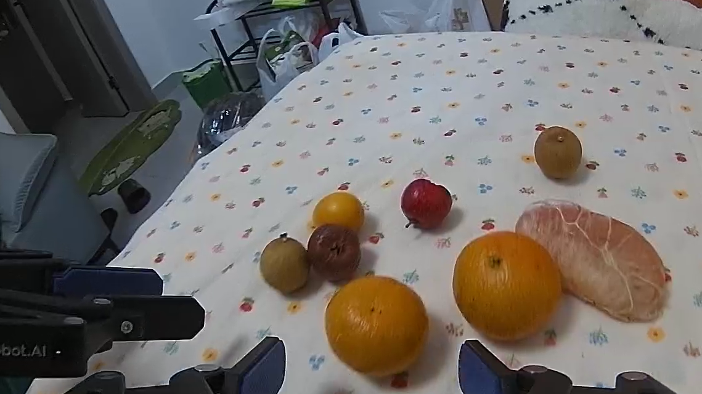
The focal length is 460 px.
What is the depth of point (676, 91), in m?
0.254
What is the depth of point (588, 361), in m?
0.159
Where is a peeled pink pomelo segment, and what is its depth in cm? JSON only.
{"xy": [609, 265], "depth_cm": 16.8}
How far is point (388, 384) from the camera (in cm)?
17.6
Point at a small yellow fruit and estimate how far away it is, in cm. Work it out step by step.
Position in the image: (334, 210)
Endpoints: (315, 206), (363, 213)
Apparent span = √((363 - 315)² + (213 - 206)²) = 49 px
True span ≈ 2.5 cm
Distance = focal length × true span / apparent span = 460 × 2.5 / 49 = 23.5 cm
